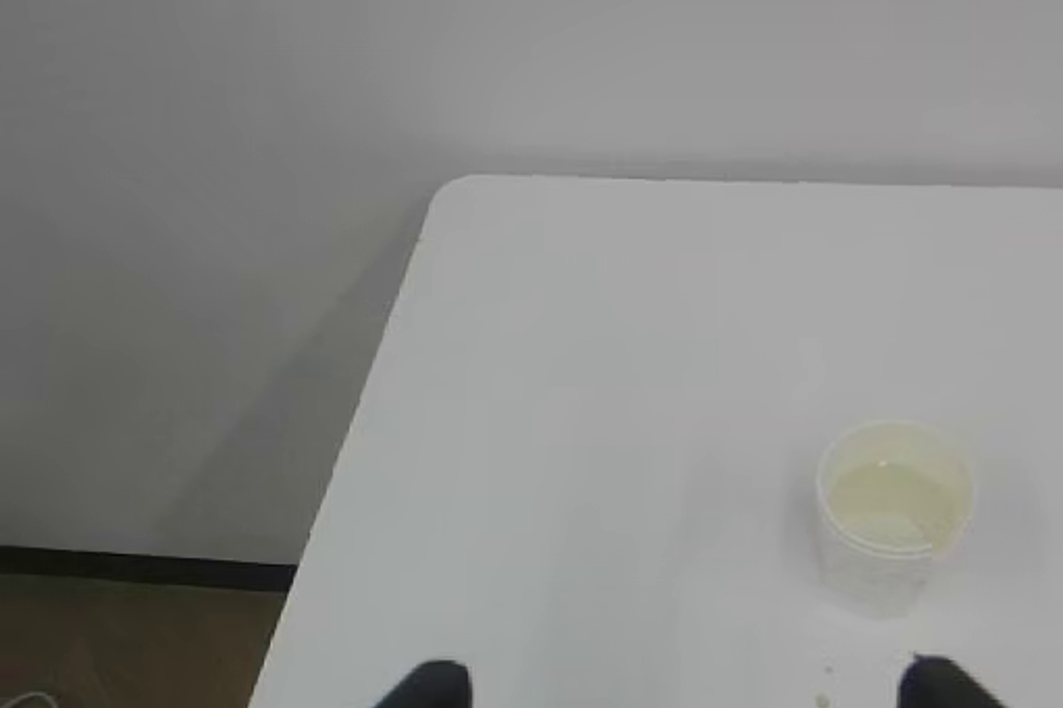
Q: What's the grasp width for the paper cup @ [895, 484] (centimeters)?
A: 7.0 cm wide.
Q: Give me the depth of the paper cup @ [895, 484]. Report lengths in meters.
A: It's about 0.514 m away.
